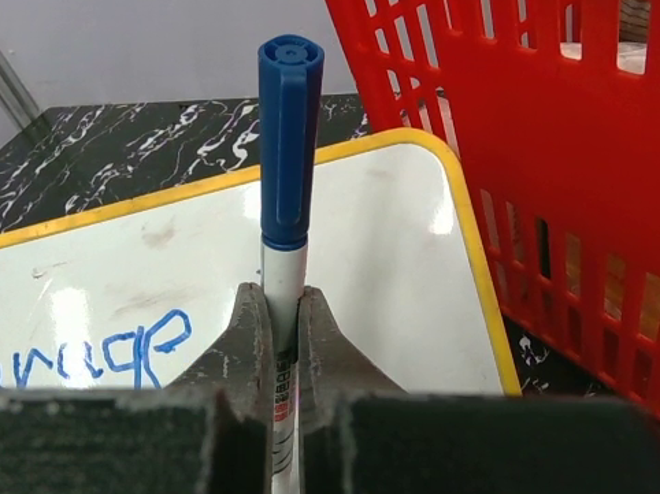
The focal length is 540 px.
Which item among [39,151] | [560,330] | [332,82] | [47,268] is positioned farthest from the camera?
[39,151]

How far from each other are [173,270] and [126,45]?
0.523 metres

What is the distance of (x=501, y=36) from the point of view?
0.586 ft

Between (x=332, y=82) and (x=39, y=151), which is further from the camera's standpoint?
(x=39, y=151)

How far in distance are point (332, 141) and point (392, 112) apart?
0.247 m

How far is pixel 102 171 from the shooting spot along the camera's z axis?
573mm

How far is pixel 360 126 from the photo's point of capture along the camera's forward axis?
0.517 m

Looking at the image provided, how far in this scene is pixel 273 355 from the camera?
133 millimetres

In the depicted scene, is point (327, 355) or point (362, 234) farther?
point (362, 234)

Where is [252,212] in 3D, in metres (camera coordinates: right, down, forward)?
(-0.029, -0.013, 0.197)

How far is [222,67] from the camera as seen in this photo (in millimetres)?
599

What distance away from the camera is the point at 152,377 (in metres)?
0.197

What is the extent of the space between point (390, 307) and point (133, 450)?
0.159m

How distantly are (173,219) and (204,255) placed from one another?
1.9 centimetres

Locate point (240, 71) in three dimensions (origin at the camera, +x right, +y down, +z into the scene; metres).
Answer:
(-0.102, -0.198, 0.597)

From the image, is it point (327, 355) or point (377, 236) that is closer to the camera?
point (327, 355)

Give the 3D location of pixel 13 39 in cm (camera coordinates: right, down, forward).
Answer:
(-41.6, -27.3, 66.6)

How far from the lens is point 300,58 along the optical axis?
0.303 ft

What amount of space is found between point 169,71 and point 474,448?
2.193ft

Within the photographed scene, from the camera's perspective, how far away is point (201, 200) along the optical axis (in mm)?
199

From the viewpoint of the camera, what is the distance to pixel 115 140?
24.30 inches

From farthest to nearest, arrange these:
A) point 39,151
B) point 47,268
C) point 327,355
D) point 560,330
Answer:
point 39,151 > point 560,330 > point 47,268 > point 327,355

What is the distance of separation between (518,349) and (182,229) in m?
0.208
